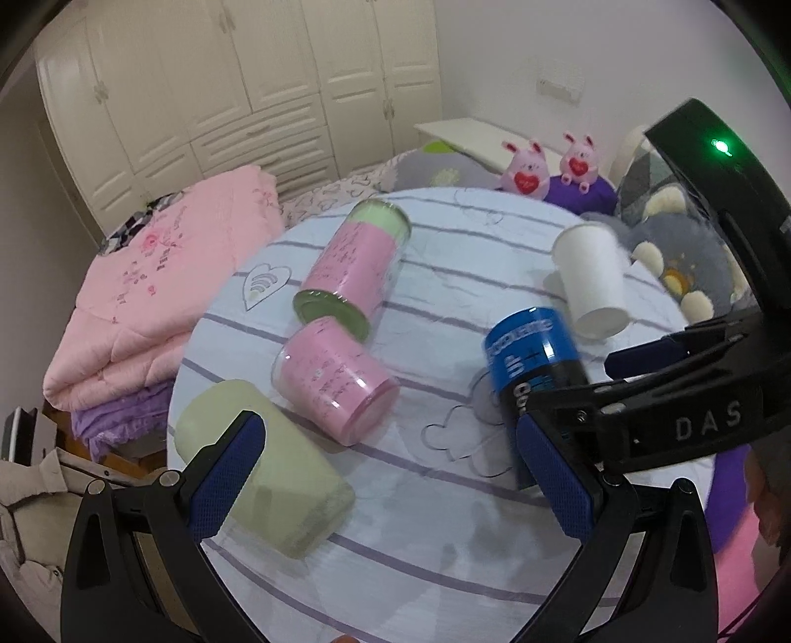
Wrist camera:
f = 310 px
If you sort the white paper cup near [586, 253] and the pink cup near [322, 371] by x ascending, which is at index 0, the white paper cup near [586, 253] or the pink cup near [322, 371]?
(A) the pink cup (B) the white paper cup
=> (A)
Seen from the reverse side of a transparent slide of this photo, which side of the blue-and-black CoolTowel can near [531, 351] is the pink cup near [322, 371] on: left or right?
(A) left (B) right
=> (B)
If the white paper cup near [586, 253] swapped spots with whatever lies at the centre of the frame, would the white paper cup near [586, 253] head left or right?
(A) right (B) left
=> (B)
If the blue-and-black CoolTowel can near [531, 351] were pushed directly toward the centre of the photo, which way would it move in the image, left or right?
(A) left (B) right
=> (A)
